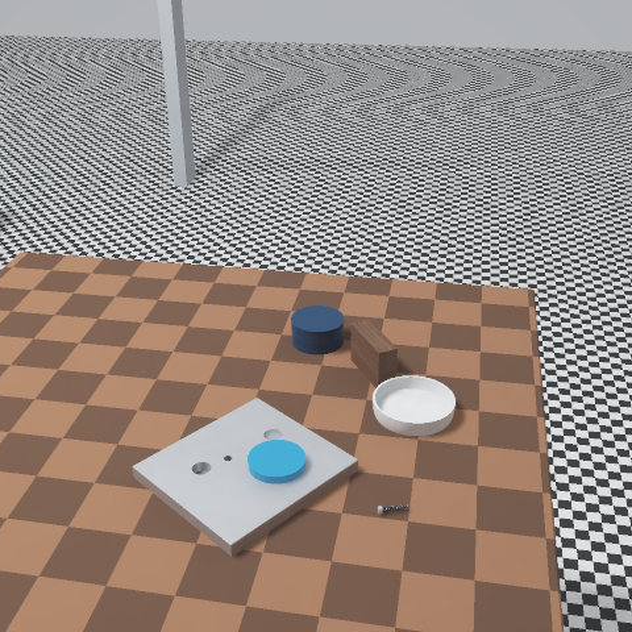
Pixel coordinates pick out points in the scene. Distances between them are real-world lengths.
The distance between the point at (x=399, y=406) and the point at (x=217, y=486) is 0.220 m.
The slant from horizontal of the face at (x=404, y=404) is 0 deg.
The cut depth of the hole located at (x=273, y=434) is 0.004 m.
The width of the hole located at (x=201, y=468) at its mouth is 0.018 m.
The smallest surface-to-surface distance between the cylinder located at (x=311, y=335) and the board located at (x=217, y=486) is 0.116 m.
